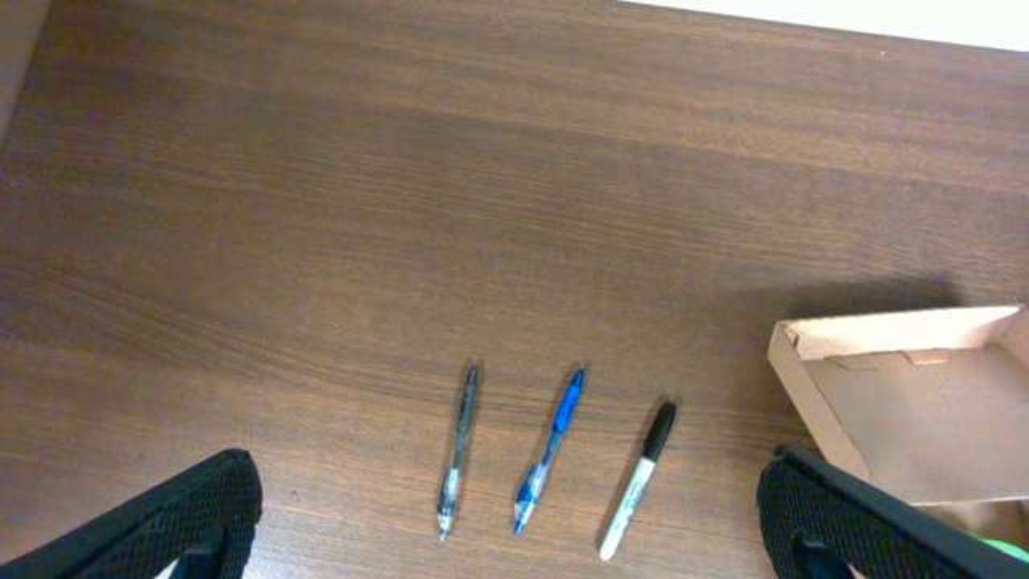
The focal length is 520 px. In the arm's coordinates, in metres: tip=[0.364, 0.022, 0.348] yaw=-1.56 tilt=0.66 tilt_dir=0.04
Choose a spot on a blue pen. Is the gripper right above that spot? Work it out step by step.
Blue pen: pixel (531, 491)
Spot straight below the gripper: (521, 414)
Error right in the image ~ 0.008 m
Error up in the image ~ -0.061 m
Image right, in the arm's axes = (cos(yaw), sin(yaw)) = (cos(-1.56), sin(-1.56)) = (0.011, -1.000)
Image up, in the arm's axes = (-sin(yaw), cos(yaw)) = (1.000, 0.011)
Move = error right * image right + error up * image up = 0.008 * (0.011, -1.000) + (-0.061) * (1.000, 0.011) = (-0.061, -0.009) m
Goal = tip + move = (0.364, 0.022) + (-0.061, -0.009) = (0.303, 0.013) m
Distance to move = sqrt((-0.061)**2 + (-0.009)**2) = 0.062 m
Lined up (within 0.02 m)? 0.062 >= 0.02, so no
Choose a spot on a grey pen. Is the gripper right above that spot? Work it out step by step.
Grey pen: pixel (452, 481)
Spot straight below the gripper: (521, 414)
Error right in the image ~ -0.057 m
Error up in the image ~ -0.055 m
Image right, in the arm's axes = (cos(yaw), sin(yaw)) = (cos(-1.56), sin(-1.56)) = (0.011, -1.000)
Image up, in the arm's axes = (-sin(yaw), cos(yaw)) = (1.000, 0.011)
Move = error right * image right + error up * image up = -0.057 * (0.011, -1.000) + (-0.055) * (1.000, 0.011) = (-0.056, 0.056) m
Goal = tip + move = (0.364, 0.022) + (-0.056, 0.056) = (0.308, 0.078) m
Distance to move = sqrt((-0.056)**2 + 0.056**2) = 0.079 m
Lined up (within 0.02 m)? 0.079 >= 0.02, so no
